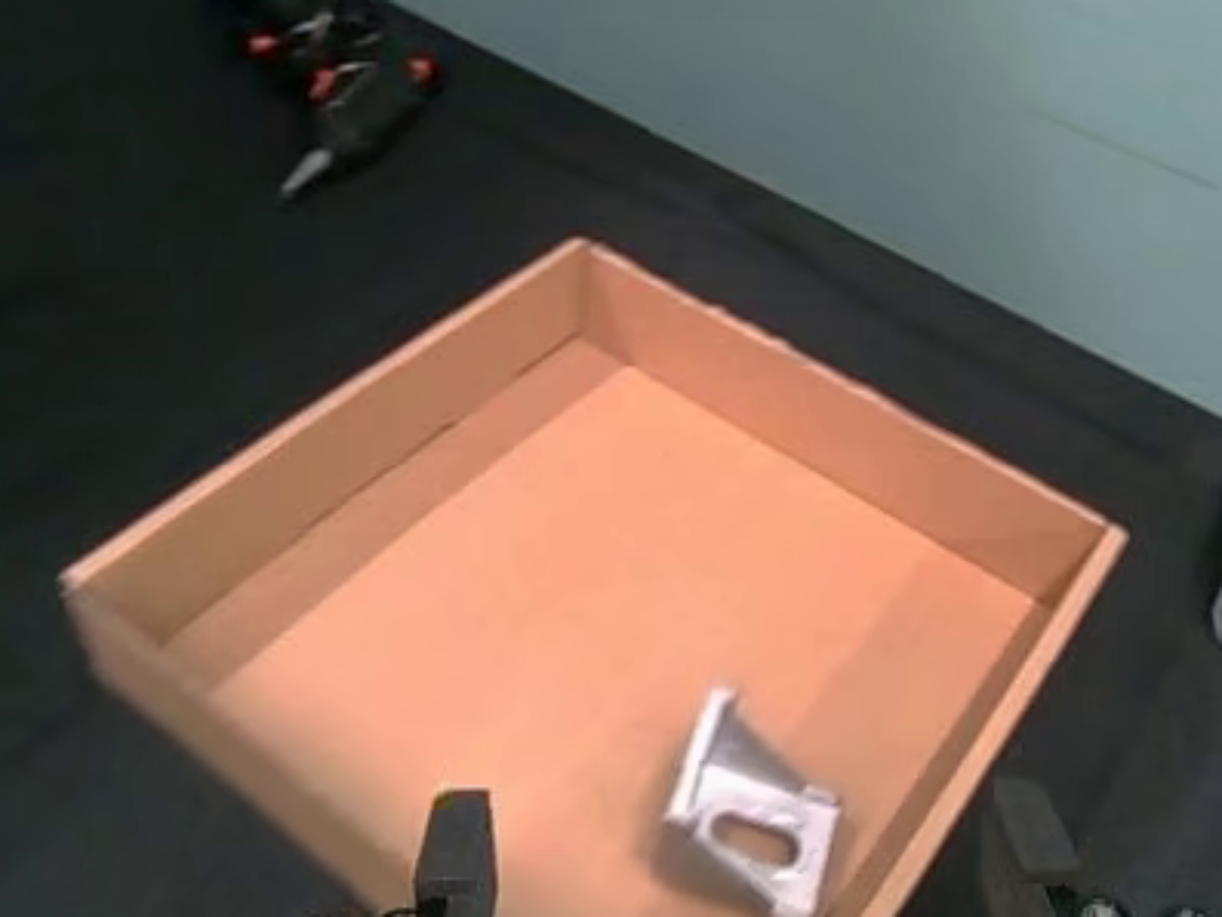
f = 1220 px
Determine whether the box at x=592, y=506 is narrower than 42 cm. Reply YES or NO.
YES
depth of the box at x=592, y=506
From where the picture was taken, the box at x=592, y=506 is about 37.8 cm away.
